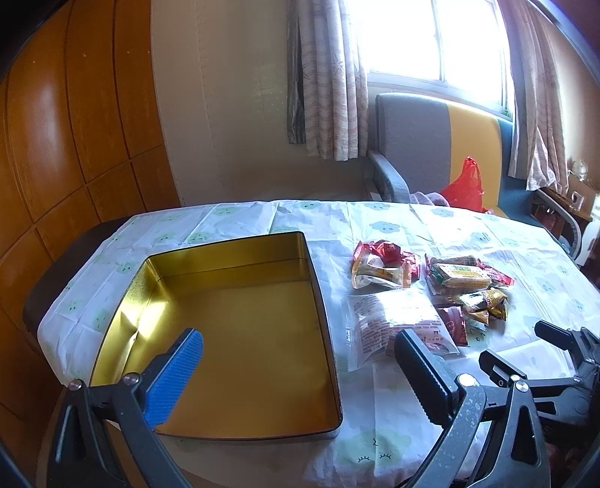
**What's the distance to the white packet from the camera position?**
approximately 20.9cm

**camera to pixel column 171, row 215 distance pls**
approximately 59.3cm

